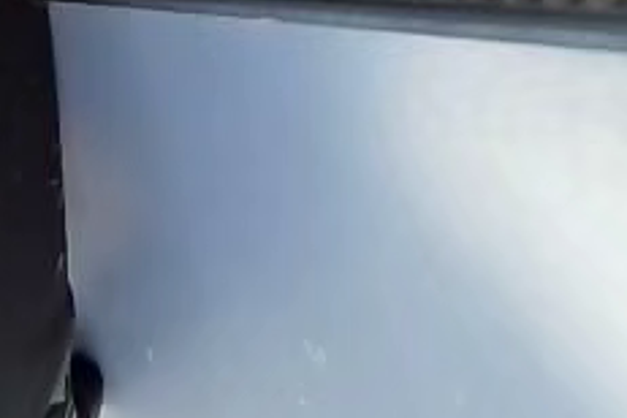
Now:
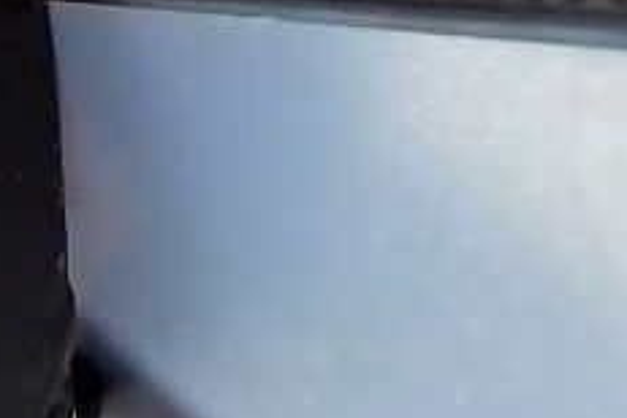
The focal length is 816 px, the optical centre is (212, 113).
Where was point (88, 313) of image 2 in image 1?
moved
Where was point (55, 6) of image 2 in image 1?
on the gripper
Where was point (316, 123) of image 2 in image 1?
moved
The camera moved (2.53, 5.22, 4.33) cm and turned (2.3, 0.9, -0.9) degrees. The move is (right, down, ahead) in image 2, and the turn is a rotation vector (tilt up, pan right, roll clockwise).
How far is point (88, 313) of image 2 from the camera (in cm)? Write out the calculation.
Match in image 1: it moved, so can't triangulate
Estimated depth: about 8.9 cm
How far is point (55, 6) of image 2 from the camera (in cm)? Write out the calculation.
Match in image 1: it moves with the camera, so can't triangulate
Estimated depth: about 7.2 cm
